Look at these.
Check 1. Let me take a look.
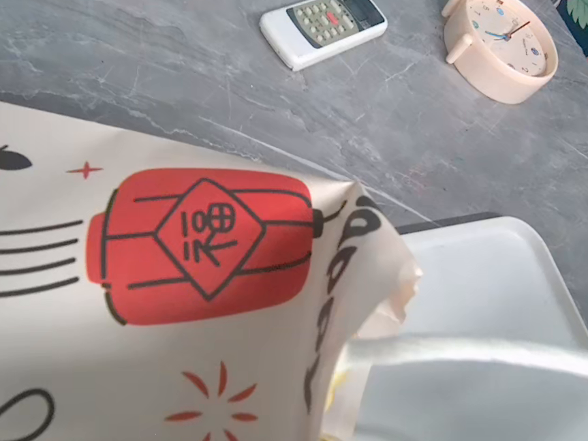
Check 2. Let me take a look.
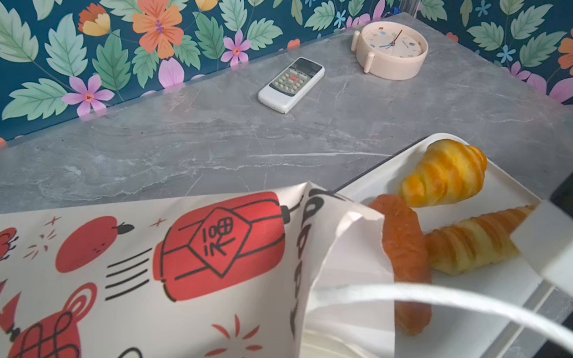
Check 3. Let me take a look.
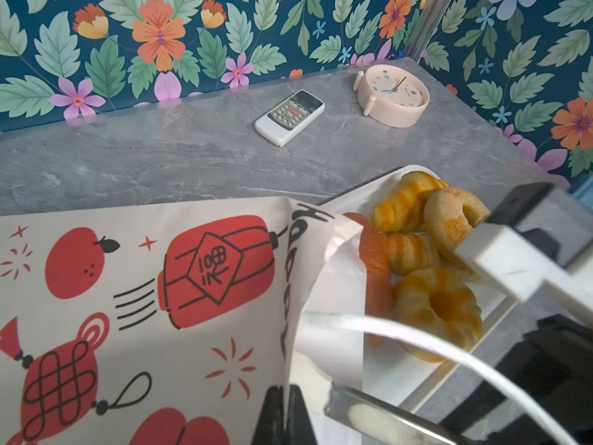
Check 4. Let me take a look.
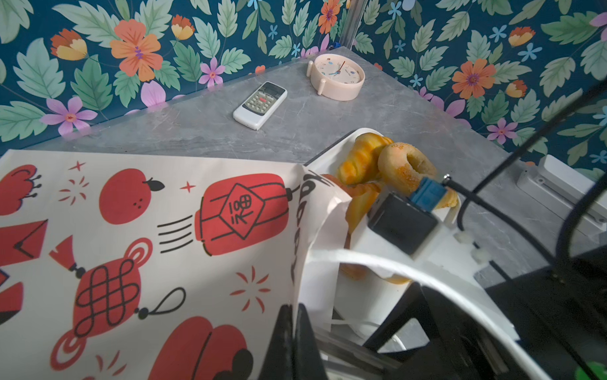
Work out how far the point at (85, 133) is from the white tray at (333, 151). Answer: 16 inches.
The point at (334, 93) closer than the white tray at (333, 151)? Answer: Nope.
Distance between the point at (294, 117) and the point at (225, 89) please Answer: 6 inches.
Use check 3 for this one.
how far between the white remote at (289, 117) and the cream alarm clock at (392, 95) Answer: 8 inches.
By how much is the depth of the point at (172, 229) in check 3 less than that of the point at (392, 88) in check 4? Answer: 16 inches.
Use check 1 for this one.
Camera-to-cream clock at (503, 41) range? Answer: 19 inches.
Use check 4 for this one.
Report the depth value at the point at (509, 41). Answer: 20 inches.
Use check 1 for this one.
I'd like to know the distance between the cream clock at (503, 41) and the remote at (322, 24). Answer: 8 inches.
